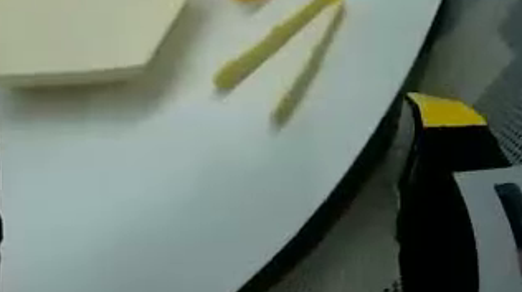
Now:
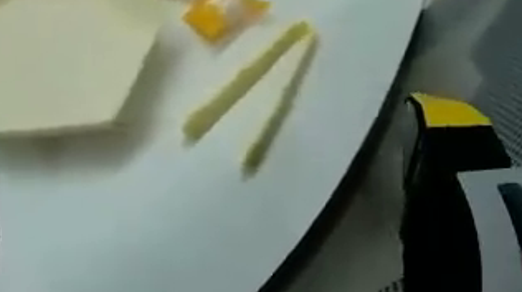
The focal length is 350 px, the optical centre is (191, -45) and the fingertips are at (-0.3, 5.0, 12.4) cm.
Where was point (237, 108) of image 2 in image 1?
[268, 64]
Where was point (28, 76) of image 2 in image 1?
[60, 28]
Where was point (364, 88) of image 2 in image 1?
[390, 52]
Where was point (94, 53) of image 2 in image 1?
[128, 8]
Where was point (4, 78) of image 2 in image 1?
[34, 30]
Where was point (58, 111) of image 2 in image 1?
[88, 57]
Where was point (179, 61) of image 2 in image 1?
[211, 18]
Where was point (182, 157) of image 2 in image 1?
[211, 108]
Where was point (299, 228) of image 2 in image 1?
[326, 185]
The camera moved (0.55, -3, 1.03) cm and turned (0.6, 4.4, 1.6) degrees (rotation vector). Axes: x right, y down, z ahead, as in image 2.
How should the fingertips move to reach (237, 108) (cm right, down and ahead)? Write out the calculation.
Match in image 1: (268, 64)
Lens distortion: too large to triangulate
Depth by eye ≈ 23.3 cm
Right of the camera ≈ 3.4 cm
Down from the camera ≈ 11.0 cm
Offset = (right, down, depth) - fingertips = (3.4, 11.0, 23.3) - (-0.3, 5.0, 12.4) = (3.7, 6.0, 10.9) cm
Between the fingers? no
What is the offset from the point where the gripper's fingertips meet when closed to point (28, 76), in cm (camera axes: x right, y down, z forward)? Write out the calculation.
Match in image 1: (60, 28)
Lens distortion: too large to triangulate
Depth by eye ≈ 24.6 cm
Right of the camera ≈ -13.0 cm
Down from the camera ≈ 9.8 cm
Offset = (right, down, depth) - fingertips = (-13.0, 9.8, 24.6) - (-0.3, 5.0, 12.4) = (-12.7, 4.8, 12.2) cm
Between the fingers? no
